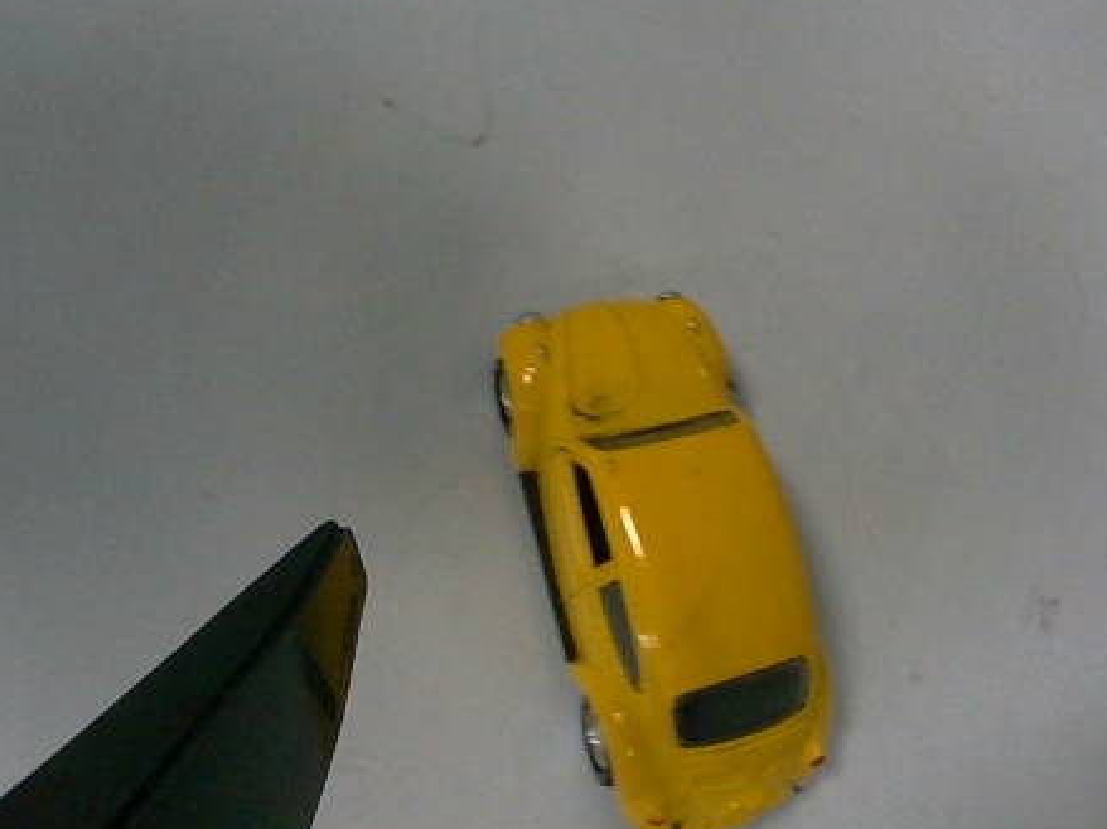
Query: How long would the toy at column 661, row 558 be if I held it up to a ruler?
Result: 10.2 cm
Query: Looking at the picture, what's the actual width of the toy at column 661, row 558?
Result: 4.9 cm
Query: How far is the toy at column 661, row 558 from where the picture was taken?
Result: 17.4 cm
